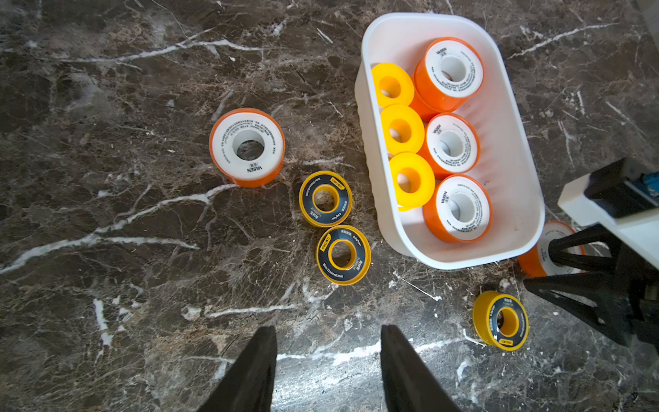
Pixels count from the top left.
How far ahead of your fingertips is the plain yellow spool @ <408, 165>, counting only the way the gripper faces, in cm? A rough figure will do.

18 cm.

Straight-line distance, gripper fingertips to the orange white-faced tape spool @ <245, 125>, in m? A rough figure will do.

0.20 m.

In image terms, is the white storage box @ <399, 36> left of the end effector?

No.

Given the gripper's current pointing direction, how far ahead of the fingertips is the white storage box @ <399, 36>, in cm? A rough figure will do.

25 cm.

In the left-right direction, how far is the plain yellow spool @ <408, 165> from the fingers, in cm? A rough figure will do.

9 cm right.

